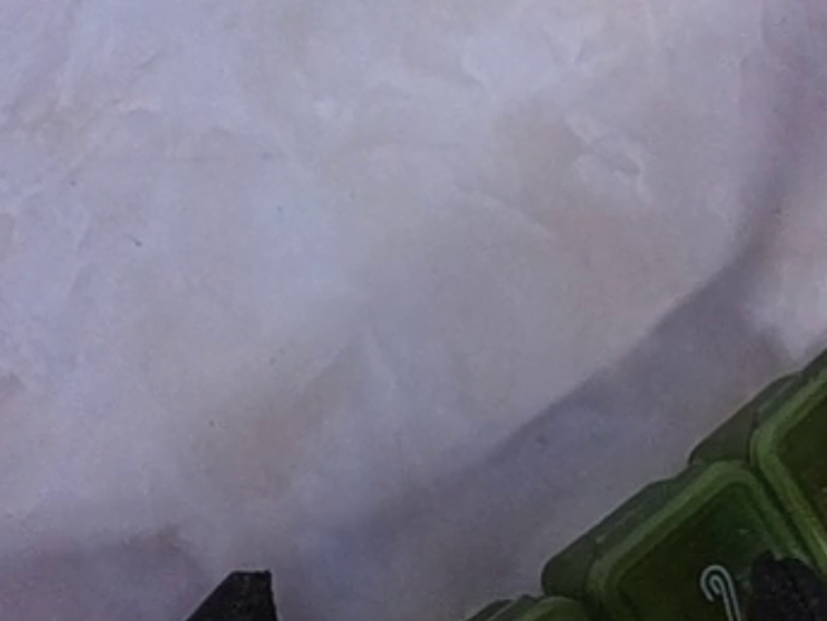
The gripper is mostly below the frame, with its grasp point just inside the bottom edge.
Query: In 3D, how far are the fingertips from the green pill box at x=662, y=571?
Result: The fingertips are 2 centimeters from the green pill box at x=662, y=571.
